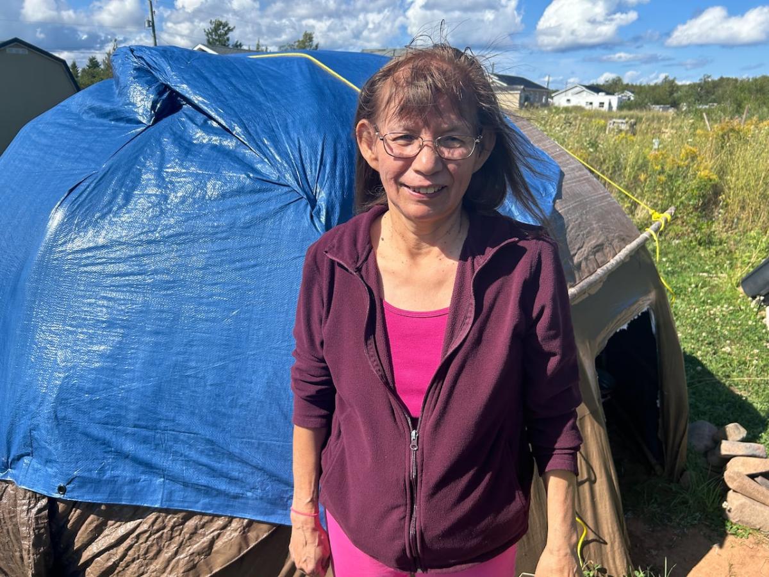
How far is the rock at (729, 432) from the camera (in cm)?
374.0
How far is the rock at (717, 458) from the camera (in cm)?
360.5
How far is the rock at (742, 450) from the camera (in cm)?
356.1
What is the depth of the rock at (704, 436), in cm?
373.8
